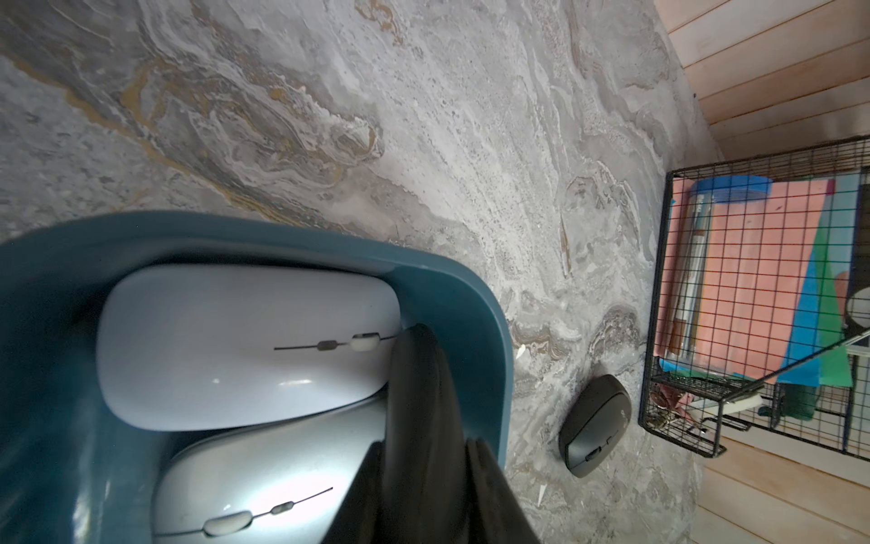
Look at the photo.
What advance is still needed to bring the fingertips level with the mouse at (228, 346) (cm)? 2.5 centimetres
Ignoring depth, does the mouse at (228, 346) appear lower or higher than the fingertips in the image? Higher
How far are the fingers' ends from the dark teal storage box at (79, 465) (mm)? 120 millimetres
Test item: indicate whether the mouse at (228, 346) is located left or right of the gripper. Left
